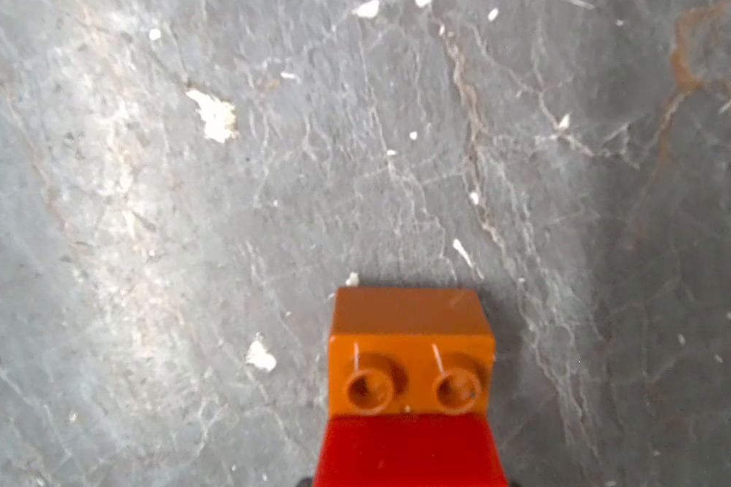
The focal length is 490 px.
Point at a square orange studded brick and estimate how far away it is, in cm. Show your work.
Location: (411, 343)
Edge pixels: (328, 351), (494, 351)
Size in pixels = 494 - 328 = 166 px
Physical size ≈ 3.1 cm
Depth = focal length × physical size / size in pixels = 490 × 3.1 / 166 = 9.2 cm
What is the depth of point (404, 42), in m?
0.104
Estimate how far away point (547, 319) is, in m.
0.118
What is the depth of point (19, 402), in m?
0.111
